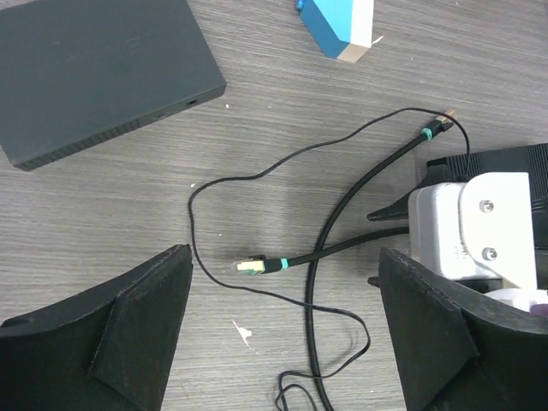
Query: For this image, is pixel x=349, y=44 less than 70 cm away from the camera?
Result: Yes.
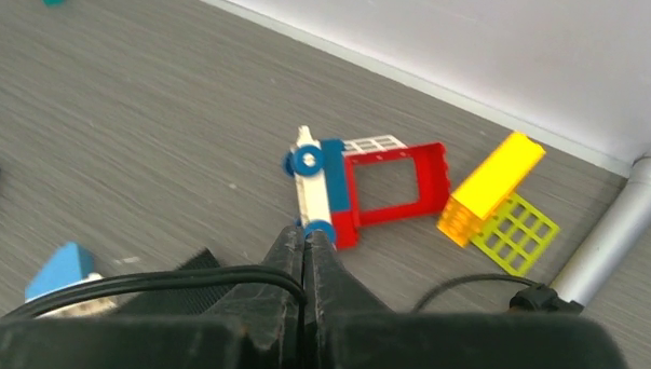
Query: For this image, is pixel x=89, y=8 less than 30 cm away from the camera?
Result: No.
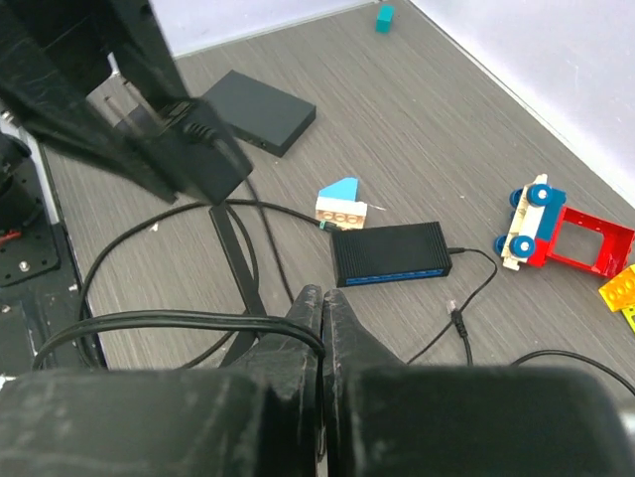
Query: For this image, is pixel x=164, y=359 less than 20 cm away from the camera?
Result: No.
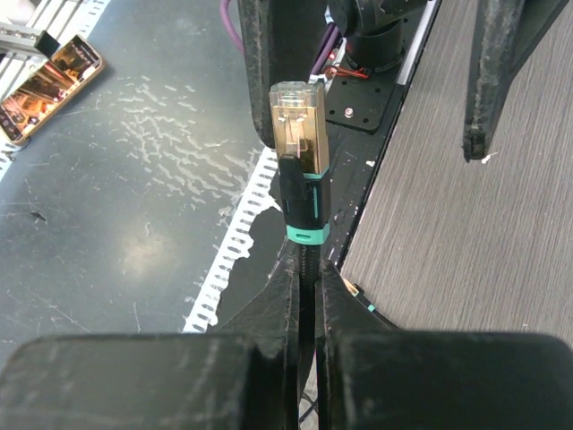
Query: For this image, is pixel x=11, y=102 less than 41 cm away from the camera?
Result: No.
